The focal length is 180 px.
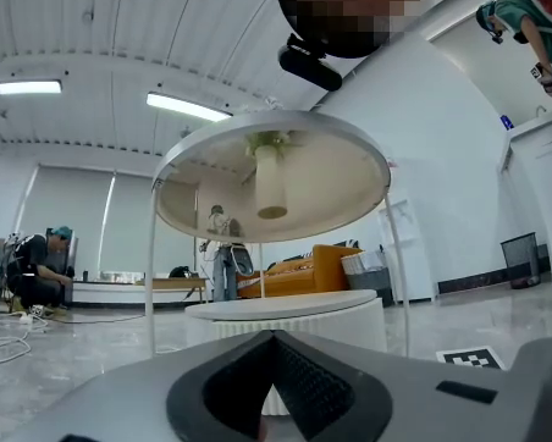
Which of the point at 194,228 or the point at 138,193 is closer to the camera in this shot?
the point at 194,228

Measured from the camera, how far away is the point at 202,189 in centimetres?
35.3

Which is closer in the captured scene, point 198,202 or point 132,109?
point 198,202

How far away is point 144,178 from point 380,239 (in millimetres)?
3975

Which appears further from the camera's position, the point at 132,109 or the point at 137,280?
the point at 137,280

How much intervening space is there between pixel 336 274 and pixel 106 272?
3409 millimetres

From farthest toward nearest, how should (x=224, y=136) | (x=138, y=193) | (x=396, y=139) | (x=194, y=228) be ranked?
(x=138, y=193)
(x=396, y=139)
(x=194, y=228)
(x=224, y=136)

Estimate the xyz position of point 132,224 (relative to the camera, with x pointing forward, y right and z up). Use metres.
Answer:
(2.773, -2.543, -0.011)

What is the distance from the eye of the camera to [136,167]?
2.954m

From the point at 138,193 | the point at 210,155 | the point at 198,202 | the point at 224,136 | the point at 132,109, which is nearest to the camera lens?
the point at 224,136

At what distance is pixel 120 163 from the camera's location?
278.9cm

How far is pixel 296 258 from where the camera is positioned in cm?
253.6

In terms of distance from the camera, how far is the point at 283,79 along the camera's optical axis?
2257 millimetres

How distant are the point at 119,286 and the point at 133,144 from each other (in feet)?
8.195

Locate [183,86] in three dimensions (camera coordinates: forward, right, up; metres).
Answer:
(1.981, -1.173, 1.784)

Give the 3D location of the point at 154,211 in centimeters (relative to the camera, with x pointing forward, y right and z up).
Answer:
(29.0, -21.4, 1.9)

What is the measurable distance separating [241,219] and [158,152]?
142.43 inches

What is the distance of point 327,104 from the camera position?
2.394 meters

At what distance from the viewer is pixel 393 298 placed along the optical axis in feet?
3.891

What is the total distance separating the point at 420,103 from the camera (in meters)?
1.381

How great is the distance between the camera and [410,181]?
145.5 centimetres

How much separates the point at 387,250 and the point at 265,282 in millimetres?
1257

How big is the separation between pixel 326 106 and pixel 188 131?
7.330ft
